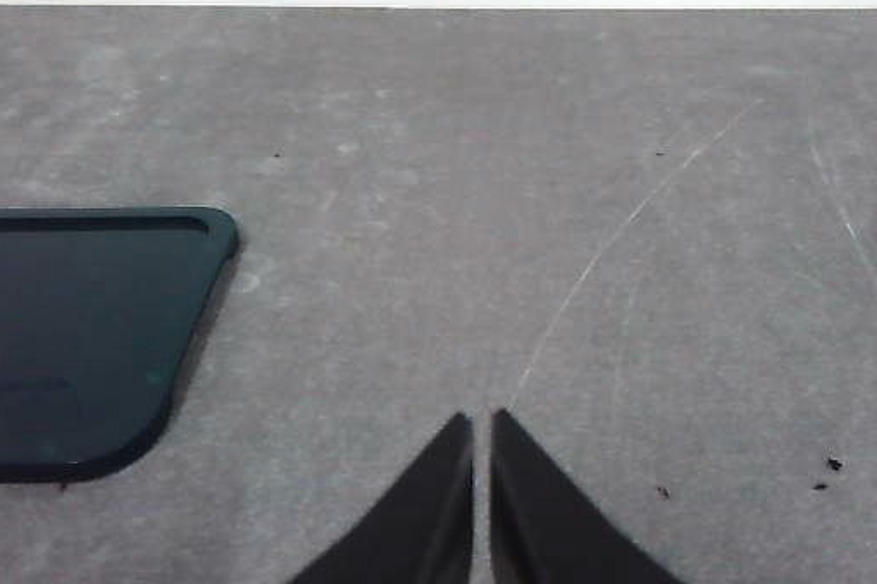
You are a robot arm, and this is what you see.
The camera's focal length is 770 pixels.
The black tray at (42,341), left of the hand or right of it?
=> Confirmed: left.
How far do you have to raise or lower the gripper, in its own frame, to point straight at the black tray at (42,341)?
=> Shift 2.8 inches down.
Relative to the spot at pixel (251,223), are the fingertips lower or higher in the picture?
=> In the picture, the fingertips appear lower than the spot at pixel (251,223).
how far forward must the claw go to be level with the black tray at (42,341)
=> Around 6.6 inches forward.
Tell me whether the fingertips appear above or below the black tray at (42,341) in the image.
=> In the image, the fingertips are below the black tray at (42,341).
